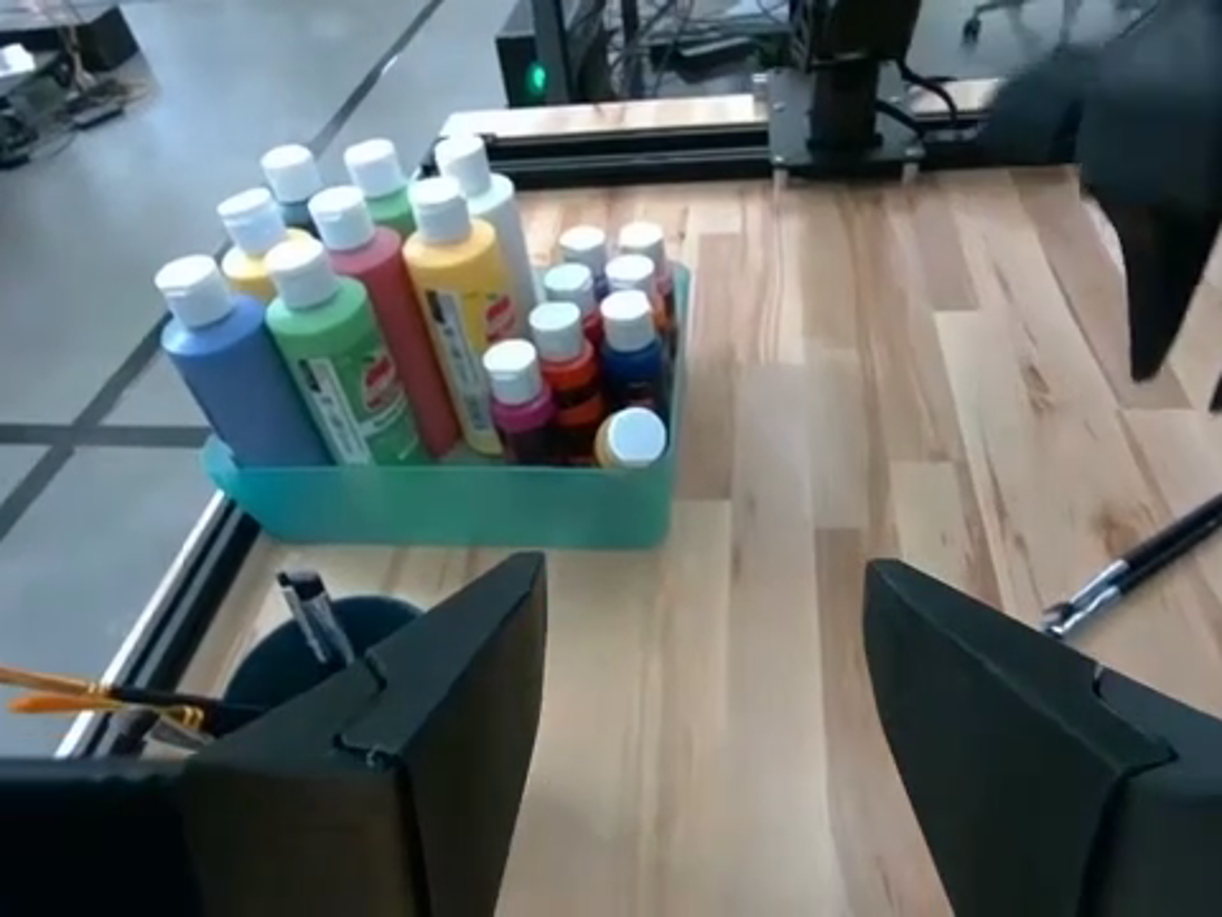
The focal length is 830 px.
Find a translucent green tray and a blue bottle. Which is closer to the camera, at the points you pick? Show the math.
Translucent green tray: at (469, 500), depth ≈ 42.5 cm
Blue bottle: at (215, 334), depth ≈ 38.3 cm
Comparison: 38.3 < 42.5
Closer: blue bottle
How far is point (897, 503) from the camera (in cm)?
44.8
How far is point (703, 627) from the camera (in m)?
0.405
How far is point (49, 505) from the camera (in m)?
1.751
